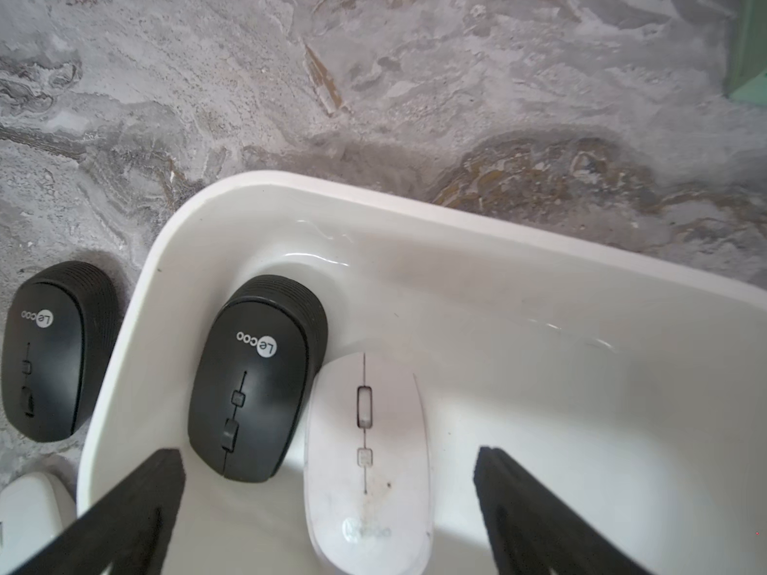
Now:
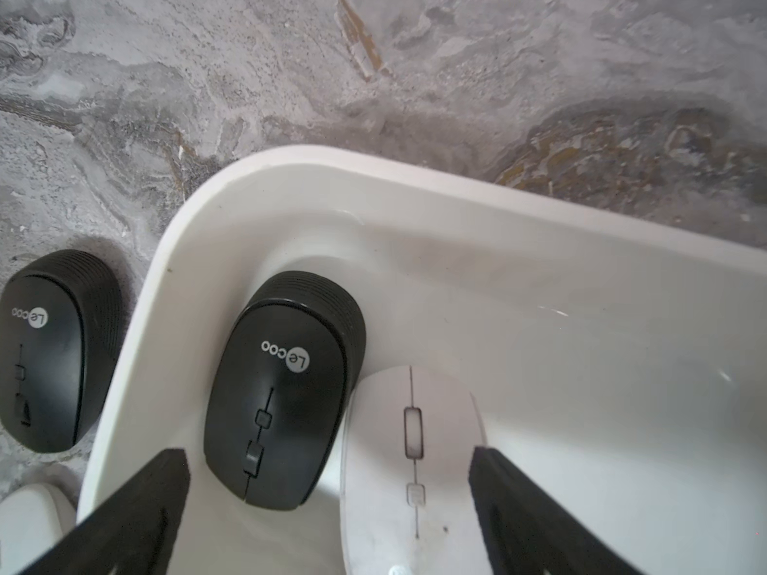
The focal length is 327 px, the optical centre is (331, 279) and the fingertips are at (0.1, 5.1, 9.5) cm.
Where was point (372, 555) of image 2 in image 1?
[328, 511]
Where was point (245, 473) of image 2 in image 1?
[222, 449]
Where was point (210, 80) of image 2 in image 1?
[198, 115]
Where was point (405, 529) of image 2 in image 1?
[355, 486]
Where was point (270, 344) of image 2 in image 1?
[244, 334]
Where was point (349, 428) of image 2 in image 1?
[311, 407]
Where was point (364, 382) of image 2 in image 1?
[326, 367]
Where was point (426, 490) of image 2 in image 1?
[373, 453]
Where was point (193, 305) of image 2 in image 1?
[179, 302]
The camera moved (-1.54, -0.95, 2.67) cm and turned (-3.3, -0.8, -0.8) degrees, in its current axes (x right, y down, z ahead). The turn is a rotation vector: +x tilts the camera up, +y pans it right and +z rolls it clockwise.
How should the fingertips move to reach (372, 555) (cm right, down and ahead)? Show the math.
Same point in image 1: (328, 511)
Lens distortion: small
Corrected for the turn = (328, 511) rotated by (3.3, 0.8, 0.8) degrees = (330, 484)
Parallax in y = 484 - 555 = -71 px
Pixels from centre = 484 - 279 = 205 px
Depth = (focal length · move down - pixels from centre · move ahead) / parallax = (327 · (-0.95) - 205 · 2.67) / (-71) = (-310.65 - 547.35) / (-71) = -858 / (-71) = 12.1 cm
Right of the camera ≈ 1.5 cm
Down from the camera ≈ 9.6 cm
Offset = (right, down, depth) - fingertips = (1.5, 9.6, 12.1) - (0.1, 5.1, 9.5) = (1.4, 4.5, 2.6) cm
Between the fingers? no
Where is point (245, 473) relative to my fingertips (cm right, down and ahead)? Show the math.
Same point in image 1: (222, 449)
Lens distortion: small
Corrected for the turn = (222, 449) rotated by (3.3, 0.8, 0.8) degrees = (228, 424)
Parallax in y = 424 - 473 = -49 px
Pixels from centre = 424 - 279 = 145 px
Depth = (focal length · move down - pixels from centre · move ahead) / parallax = (327 · (-0.95) - 145 · 2.67) / (-49) = (-310.65 - 387.15) / (-49) = -697.8 / (-49) = 14.2 cm
Right of the camera ≈ -3.7 cm
Down from the camera ≈ 7.9 cm
Offset = (right, down, depth) - fingertips = (-3.7, 7.9, 14.2) - (0.1, 5.1, 9.5) = (-3.8, 2.8, 4.7) cm
Between the fingers? no
